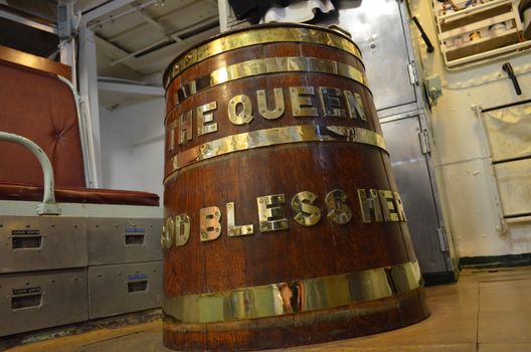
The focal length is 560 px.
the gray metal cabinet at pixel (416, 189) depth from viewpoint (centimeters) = 245.2
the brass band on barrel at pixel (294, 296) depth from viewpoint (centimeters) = 134.6
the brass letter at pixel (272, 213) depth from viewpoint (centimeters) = 139.6
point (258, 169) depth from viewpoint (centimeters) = 143.1
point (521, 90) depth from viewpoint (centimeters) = 292.8
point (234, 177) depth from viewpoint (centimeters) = 144.2
